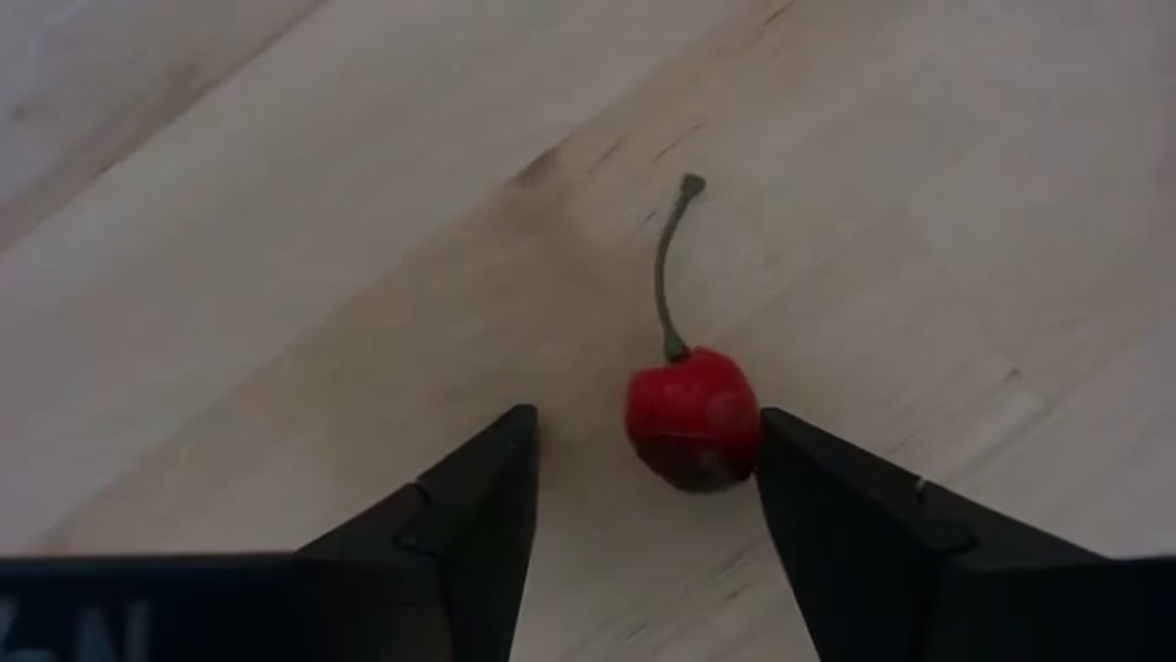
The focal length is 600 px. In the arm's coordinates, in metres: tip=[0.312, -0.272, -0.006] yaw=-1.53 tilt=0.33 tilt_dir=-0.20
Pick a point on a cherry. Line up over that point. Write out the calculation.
Cherry: at (693, 422)
Where the gripper would land: (647, 440)
Gap right in the picture ≈ 0.006 m
Gap up in the picture ≈ 0.005 m
Picture right, in the arm's axes = (cos(yaw), sin(yaw)) = (cos(-1.53), sin(-1.53)) = (0.041, -0.999)
Picture up, in the arm's axes = (-sin(yaw), cos(yaw)) = (0.999, 0.041)
Move = gap right * picture right + gap up * picture up = 0.006 * (0.041, -0.999) + 0.005 * (0.999, 0.041) = (0.005, -0.006) m
Target = tip + move = (0.312, -0.272) + (0.005, -0.006) = (0.317, -0.278) m
Length of the move = sqrt(0.005^2 + (-0.006)^2) = 0.008 m
Lined up to begin with (within 0.02 m)? 0.008 < 0.02, so yes
